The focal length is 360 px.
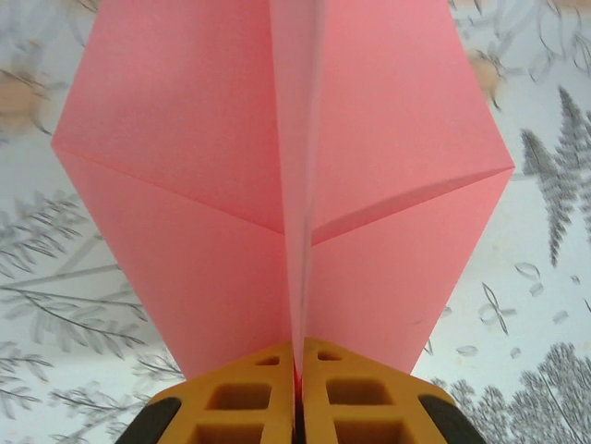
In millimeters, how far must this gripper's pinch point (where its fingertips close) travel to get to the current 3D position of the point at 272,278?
21

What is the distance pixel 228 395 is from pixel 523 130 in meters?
0.124

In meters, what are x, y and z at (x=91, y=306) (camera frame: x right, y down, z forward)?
(-0.061, 0.026, 0.110)

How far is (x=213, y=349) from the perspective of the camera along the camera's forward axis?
0.099 m

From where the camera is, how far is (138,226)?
0.300 ft

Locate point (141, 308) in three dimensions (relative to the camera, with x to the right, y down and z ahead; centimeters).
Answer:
(-4.7, 2.7, 11.2)

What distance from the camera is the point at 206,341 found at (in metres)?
0.098

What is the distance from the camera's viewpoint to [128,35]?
0.292 ft

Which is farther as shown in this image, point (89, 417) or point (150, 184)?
point (89, 417)

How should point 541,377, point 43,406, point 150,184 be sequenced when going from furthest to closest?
point 541,377 > point 43,406 > point 150,184

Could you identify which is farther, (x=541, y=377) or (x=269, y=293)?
(x=541, y=377)

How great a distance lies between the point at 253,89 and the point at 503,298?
4.39 inches

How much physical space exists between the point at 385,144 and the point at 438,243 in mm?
30

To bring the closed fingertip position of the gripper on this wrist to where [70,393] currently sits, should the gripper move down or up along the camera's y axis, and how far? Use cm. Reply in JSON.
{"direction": "down", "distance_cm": 1.9}

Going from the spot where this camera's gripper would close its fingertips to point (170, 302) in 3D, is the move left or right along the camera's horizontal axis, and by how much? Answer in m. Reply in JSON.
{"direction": "left", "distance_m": 0.034}

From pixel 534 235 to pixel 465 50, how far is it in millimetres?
68

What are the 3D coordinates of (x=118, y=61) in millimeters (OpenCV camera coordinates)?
(-43, -40, 89)

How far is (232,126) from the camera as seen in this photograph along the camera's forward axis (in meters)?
0.090

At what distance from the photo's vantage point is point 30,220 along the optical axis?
0.105 meters

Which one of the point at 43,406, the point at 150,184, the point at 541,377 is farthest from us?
the point at 541,377

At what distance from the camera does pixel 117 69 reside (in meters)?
0.089

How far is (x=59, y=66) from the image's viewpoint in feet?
0.334

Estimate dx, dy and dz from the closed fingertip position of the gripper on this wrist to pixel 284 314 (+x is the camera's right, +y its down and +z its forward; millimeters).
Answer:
(-4, -10, 3)

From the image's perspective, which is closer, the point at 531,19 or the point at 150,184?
the point at 150,184

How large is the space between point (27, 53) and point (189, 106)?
0.053 m

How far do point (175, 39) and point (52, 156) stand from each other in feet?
0.166

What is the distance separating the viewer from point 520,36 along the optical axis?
119mm
